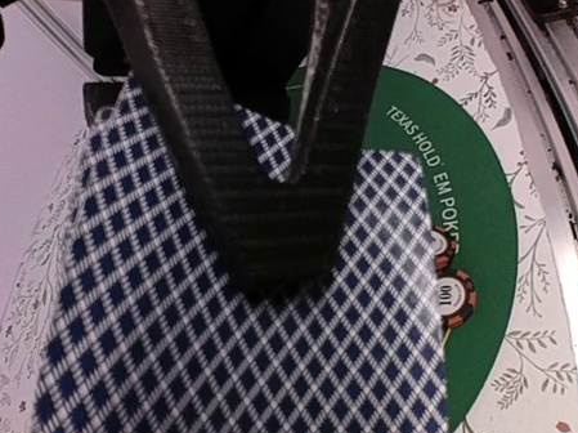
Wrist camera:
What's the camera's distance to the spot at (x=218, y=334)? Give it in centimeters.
6.1 centimeters
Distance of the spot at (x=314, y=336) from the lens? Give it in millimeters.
66 millimeters
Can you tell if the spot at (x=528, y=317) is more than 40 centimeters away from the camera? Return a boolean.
false
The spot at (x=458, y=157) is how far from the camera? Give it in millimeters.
324 millimeters
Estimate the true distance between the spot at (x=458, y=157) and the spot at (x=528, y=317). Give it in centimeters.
13.9 centimeters
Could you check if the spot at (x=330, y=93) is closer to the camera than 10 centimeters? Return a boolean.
true
